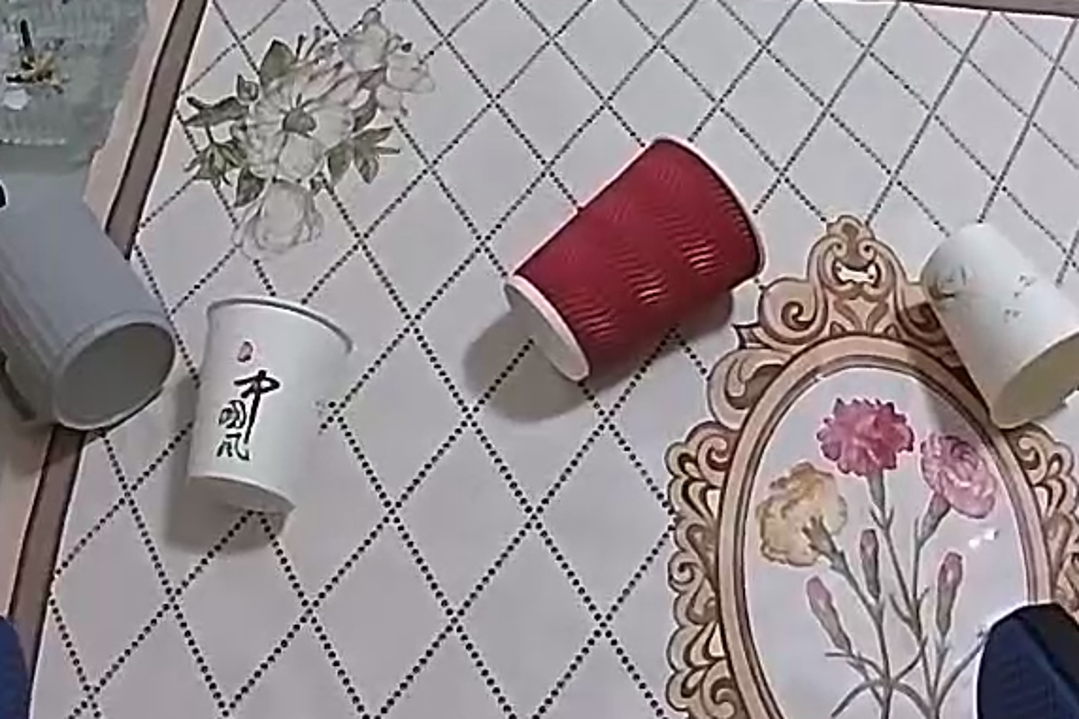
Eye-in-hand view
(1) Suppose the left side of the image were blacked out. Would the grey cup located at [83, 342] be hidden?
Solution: yes
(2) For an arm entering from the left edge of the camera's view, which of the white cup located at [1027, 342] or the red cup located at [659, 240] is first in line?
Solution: the red cup
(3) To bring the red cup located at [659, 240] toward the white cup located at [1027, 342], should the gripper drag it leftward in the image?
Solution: no
